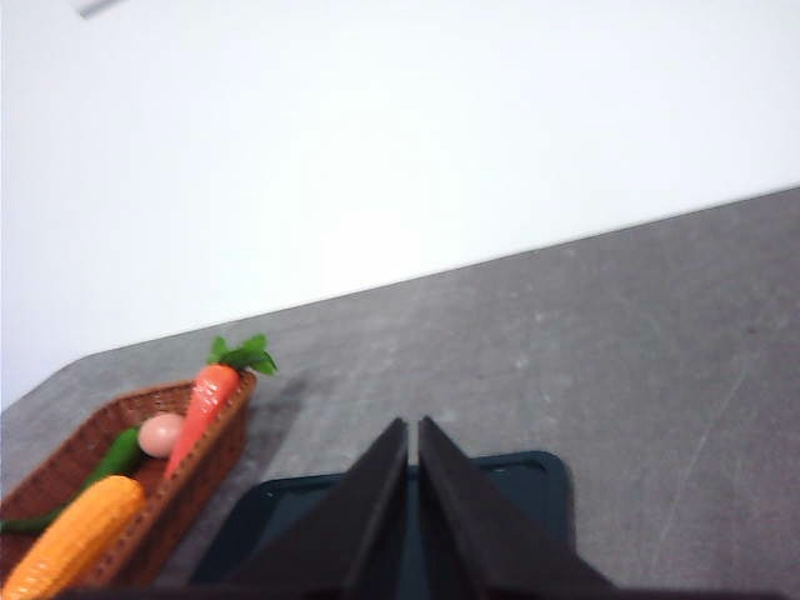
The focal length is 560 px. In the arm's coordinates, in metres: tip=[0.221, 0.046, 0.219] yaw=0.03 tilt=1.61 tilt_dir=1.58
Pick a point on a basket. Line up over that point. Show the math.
Basket: pixel (189, 480)
Spot straight below the gripper: below the image
Error right in the image ~ -0.241 m
Error up in the image ~ 0.275 m
Image right, in the arm's axes = (cos(yaw), sin(yaw)) = (cos(0.03), sin(0.03)) = (1.000, 0.030)
Image up, in the arm's axes = (-sin(yaw), cos(yaw)) = (-0.030, 1.000)
Move = error right * image right + error up * image up = -0.241 * (1.000, 0.030) + 0.275 * (-0.030, 1.000) = (-0.249, 0.268) m
Target = tip + move = (0.221, 0.046) + (-0.249, 0.268) = (-0.028, 0.314) m
Length of the move = sqrt((-0.249)**2 + 0.268**2) = 0.366 m
Lined up to begin with (within 0.02 m)? 0.366 >= 0.02, so no
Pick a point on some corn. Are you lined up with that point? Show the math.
Corn: pixel (75, 539)
Spot straight below the gripper: below the image
Error right in the image ~ -0.320 m
Error up in the image ~ 0.238 m
Image right, in the arm's axes = (cos(yaw), sin(yaw)) = (cos(0.03), sin(0.03)) = (1.000, 0.030)
Image up, in the arm's axes = (-sin(yaw), cos(yaw)) = (-0.030, 1.000)
Move = error right * image right + error up * image up = -0.320 * (1.000, 0.030) + 0.238 * (-0.030, 1.000) = (-0.327, 0.228) m
Target = tip + move = (0.221, 0.046) + (-0.327, 0.228) = (-0.106, 0.274) m
Length of the move = sqrt((-0.327)**2 + 0.228**2) = 0.399 m
Lined up (within 0.02 m)? 0.399 >= 0.02, so no
